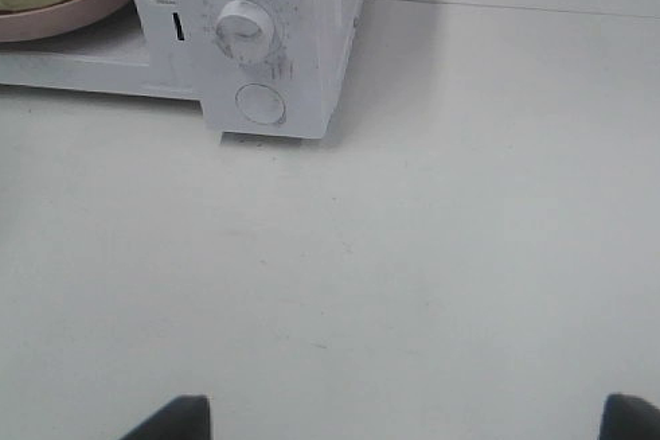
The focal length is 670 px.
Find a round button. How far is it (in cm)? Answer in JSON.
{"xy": [260, 102], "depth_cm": 49.7}
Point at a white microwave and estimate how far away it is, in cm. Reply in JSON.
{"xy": [253, 45], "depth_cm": 44.1}
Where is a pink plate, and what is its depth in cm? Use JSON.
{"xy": [82, 11], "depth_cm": 52.2}
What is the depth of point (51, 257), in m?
0.459
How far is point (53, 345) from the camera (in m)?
0.415
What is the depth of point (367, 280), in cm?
45.4
